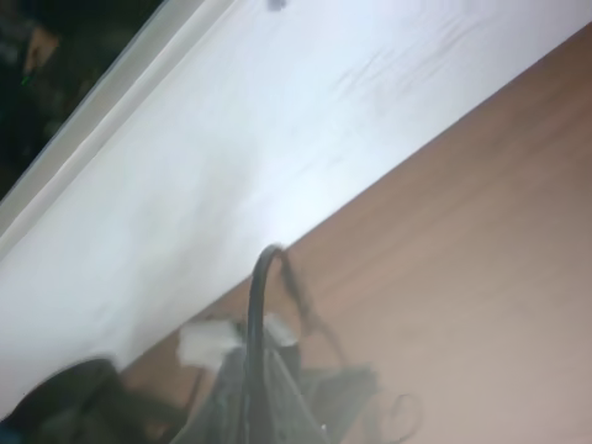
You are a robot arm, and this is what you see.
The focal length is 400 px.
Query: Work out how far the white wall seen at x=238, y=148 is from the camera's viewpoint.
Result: 503 millimetres
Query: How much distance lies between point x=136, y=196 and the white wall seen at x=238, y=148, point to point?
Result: 145 millimetres
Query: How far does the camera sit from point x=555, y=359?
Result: 448 millimetres
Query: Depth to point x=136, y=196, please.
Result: 497 millimetres
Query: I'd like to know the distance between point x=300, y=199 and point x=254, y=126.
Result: 168 millimetres
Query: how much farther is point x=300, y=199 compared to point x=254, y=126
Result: 135 millimetres
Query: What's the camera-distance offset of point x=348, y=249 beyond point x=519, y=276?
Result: 141 millimetres
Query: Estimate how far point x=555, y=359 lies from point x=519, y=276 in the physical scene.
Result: 94 millimetres
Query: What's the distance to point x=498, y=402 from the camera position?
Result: 461 millimetres
